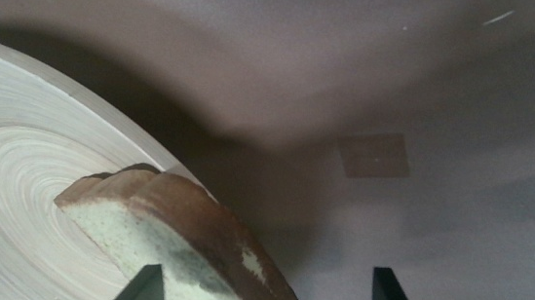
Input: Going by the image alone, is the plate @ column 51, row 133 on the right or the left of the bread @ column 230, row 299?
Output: left
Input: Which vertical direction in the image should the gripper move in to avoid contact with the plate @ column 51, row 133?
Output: down
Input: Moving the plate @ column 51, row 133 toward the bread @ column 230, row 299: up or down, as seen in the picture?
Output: down
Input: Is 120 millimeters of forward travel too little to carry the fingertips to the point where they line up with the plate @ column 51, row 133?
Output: no
